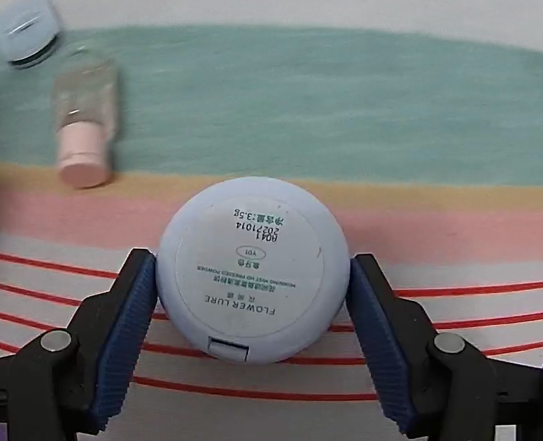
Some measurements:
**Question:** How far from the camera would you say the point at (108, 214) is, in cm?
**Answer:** 15.3 cm.

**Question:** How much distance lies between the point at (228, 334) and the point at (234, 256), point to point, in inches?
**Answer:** 0.8 in.

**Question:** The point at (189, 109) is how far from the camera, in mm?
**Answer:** 170 mm.

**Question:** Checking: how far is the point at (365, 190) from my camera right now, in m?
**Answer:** 0.157 m.

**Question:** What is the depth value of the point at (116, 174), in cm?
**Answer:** 15.9 cm.

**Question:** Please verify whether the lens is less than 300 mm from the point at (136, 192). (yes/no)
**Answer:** Yes.

